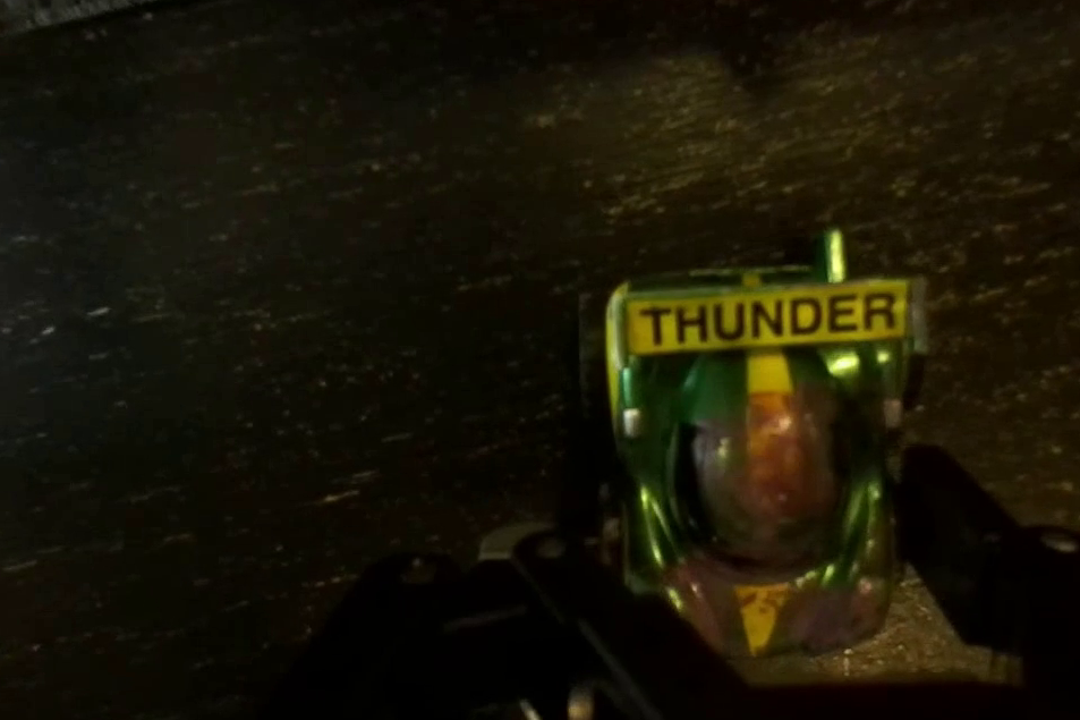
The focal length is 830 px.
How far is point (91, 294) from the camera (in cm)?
17.7
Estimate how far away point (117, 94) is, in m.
0.172
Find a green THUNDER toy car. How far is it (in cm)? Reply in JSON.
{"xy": [760, 358], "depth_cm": 14.7}
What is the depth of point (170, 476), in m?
0.182
